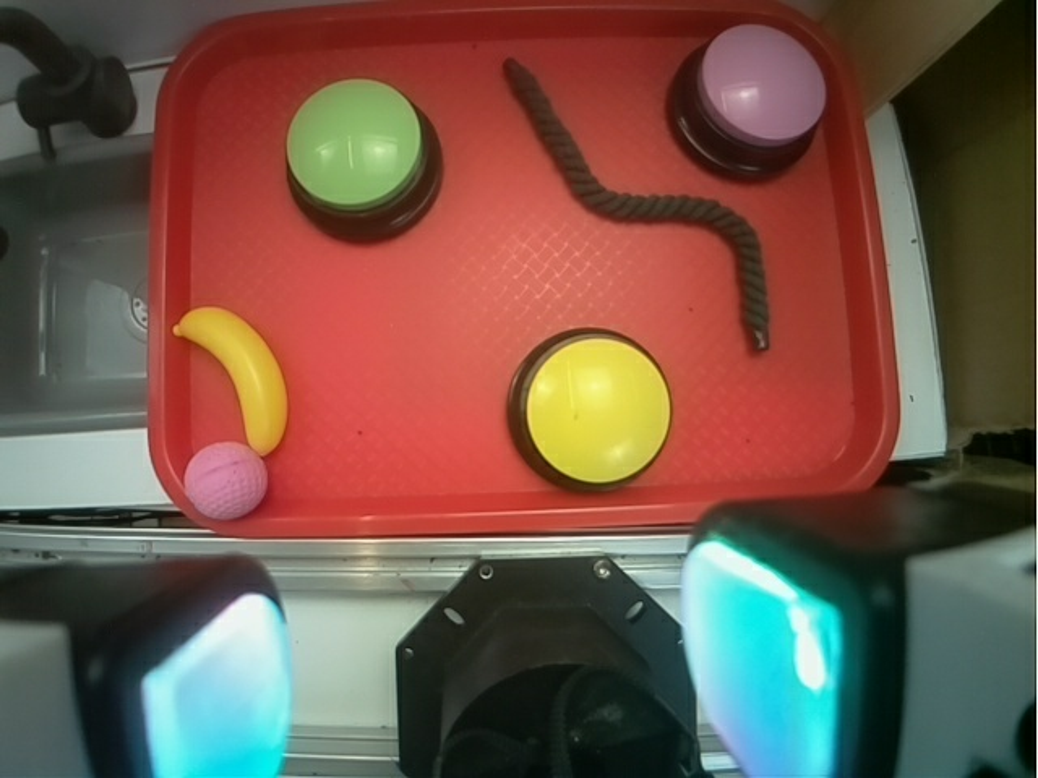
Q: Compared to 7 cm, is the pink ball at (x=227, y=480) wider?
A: No.
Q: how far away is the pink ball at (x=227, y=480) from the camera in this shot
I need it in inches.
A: About 10.7 in.
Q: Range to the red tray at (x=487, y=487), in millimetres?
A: About 294 mm.
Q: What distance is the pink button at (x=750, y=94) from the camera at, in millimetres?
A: About 275 mm.
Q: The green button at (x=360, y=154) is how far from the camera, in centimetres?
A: About 27.3 cm.
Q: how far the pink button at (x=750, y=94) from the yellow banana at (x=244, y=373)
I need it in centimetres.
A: About 31.0 cm.
